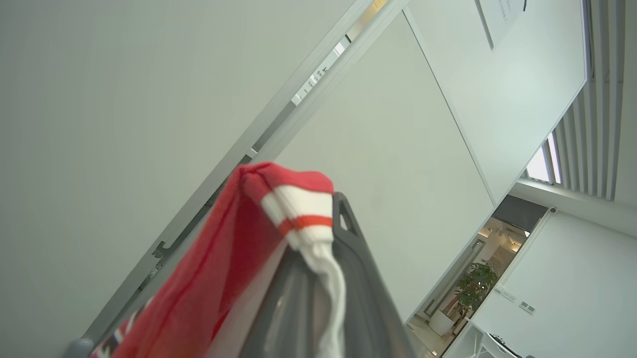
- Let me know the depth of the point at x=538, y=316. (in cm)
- 253.4 centimeters
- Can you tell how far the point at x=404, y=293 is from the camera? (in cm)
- 100.6 centimeters
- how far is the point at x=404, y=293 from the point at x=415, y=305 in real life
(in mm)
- 143 millimeters
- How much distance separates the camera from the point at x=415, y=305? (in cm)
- 108.1 centimeters
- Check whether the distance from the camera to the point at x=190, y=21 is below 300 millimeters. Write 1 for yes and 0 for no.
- 0
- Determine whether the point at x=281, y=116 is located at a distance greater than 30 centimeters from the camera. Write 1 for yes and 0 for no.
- 1
